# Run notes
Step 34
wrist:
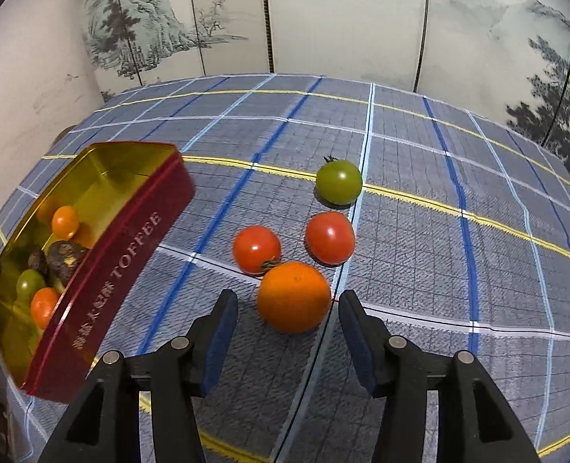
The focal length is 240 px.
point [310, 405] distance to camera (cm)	10.7
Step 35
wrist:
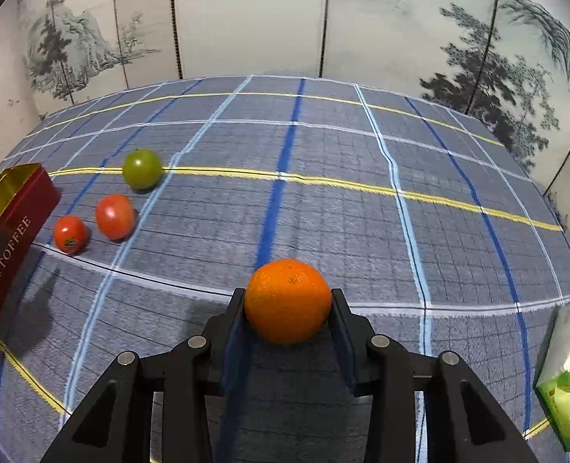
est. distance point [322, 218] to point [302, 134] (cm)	12.4
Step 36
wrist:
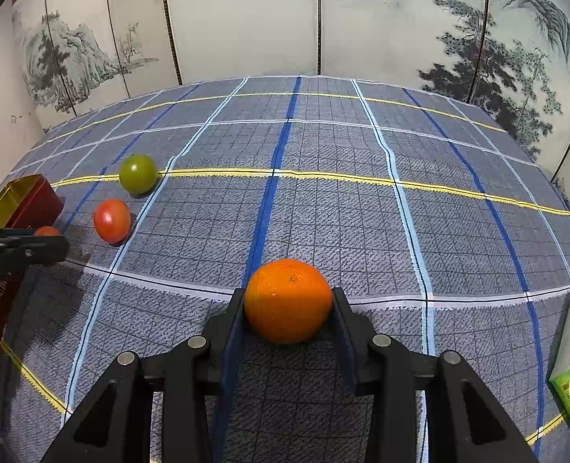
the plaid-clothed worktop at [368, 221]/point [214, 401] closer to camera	point [214, 401]
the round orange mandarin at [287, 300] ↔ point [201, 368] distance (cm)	4.4
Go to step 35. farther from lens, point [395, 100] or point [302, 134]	point [395, 100]
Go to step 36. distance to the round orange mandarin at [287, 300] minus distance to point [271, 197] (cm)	-8.5
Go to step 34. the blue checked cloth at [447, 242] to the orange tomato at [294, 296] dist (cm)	14.0
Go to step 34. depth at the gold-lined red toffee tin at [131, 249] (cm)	15.1
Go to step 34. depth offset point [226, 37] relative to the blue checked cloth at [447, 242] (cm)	57.0
